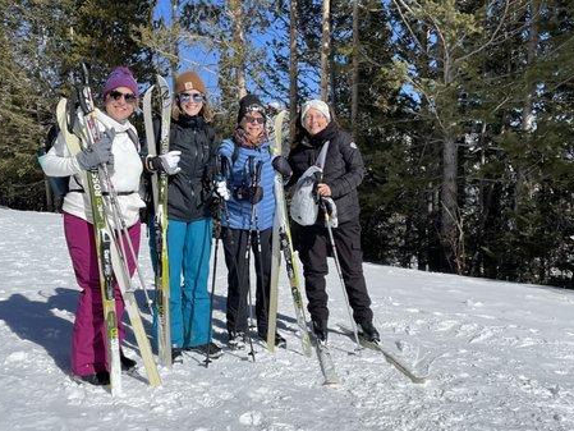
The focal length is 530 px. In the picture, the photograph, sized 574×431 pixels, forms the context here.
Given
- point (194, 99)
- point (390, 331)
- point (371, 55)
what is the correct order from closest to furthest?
point (194, 99) < point (390, 331) < point (371, 55)

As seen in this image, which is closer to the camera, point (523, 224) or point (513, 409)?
point (513, 409)

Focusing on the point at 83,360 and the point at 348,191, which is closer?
the point at 83,360

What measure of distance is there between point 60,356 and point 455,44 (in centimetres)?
1009

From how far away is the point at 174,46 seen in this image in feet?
49.5

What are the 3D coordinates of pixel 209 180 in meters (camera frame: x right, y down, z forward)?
(-0.59, -0.26, 4.00)

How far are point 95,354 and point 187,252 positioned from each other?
1008mm

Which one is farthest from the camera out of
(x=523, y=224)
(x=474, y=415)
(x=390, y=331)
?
(x=523, y=224)

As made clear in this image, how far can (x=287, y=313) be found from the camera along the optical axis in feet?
18.0

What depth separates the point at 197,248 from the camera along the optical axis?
402 cm

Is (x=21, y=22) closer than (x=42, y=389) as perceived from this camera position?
No

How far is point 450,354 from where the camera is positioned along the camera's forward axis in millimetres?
4258

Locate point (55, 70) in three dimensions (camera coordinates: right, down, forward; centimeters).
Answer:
(-977, -610, 2203)

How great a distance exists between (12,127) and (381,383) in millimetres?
23765

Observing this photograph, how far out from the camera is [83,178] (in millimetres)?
3255

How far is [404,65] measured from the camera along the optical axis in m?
10.9

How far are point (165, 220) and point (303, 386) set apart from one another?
59.1 inches

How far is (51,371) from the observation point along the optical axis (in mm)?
3510

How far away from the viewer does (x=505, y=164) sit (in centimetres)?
1181

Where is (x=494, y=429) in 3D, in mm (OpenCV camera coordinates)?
(1117, 1154, 2914)

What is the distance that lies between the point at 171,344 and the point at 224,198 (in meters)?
1.15

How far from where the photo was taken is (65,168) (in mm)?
3183

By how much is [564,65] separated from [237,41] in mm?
8506
